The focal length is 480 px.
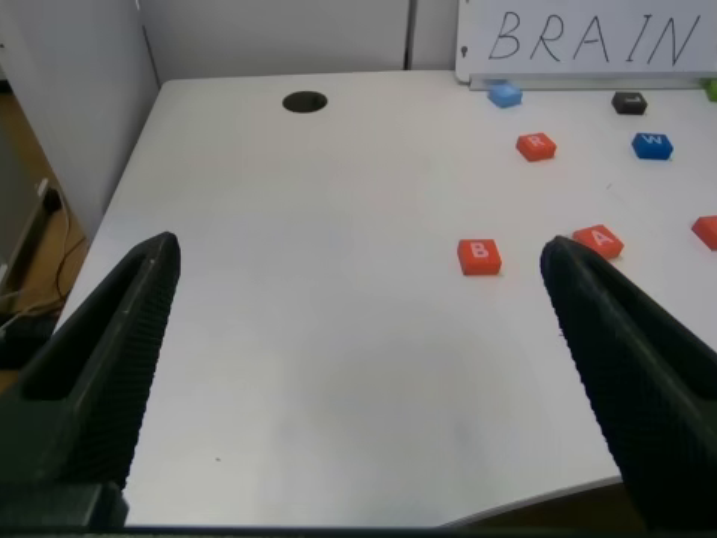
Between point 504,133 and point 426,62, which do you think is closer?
point 504,133

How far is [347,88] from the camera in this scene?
651 millimetres

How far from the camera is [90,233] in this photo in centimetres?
48.0

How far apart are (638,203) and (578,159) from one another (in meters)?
0.08

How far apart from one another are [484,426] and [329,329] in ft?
0.42

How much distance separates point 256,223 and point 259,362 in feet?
0.52

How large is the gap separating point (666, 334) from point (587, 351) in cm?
1.6

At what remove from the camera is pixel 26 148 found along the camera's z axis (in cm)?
172.9

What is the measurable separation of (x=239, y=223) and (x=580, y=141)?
1.308 ft

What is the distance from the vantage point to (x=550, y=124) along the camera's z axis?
23.51 inches

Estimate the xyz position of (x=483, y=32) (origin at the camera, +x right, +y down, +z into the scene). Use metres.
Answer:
(0.160, -0.306, 0.634)

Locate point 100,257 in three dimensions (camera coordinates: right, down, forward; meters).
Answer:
(-0.234, -0.010, 0.419)

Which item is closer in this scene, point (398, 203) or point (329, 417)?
point (329, 417)

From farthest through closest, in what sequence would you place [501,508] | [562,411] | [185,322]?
[185,322], [562,411], [501,508]

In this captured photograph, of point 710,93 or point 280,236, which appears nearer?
point 280,236

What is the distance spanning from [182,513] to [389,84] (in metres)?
0.57

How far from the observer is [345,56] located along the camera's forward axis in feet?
2.23

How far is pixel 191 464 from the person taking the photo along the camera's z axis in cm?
29.6

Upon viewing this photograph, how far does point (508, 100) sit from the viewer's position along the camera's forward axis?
24.24 inches

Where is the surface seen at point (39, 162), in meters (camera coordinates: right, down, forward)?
(-1.168, -0.391, 1.663)

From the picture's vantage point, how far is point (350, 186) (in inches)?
19.79

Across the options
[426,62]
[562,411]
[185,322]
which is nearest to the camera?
[562,411]

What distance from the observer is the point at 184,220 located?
457 millimetres
